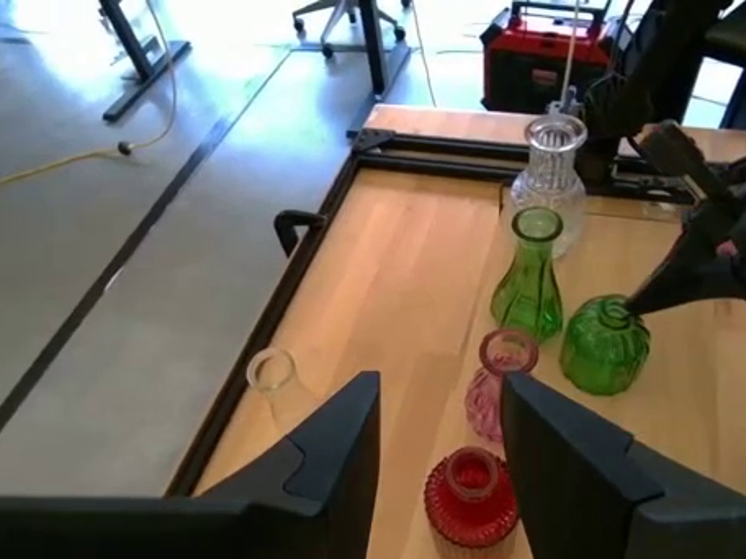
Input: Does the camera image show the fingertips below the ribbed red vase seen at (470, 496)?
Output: no
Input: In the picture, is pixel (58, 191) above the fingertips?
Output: yes
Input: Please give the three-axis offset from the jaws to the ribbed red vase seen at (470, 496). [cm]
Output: 3.4 cm to the right, 14.8 cm down, 14.3 cm forward
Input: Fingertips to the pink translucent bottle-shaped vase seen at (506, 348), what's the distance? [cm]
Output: 25.2 cm
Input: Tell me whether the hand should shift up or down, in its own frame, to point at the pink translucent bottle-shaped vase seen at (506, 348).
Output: down
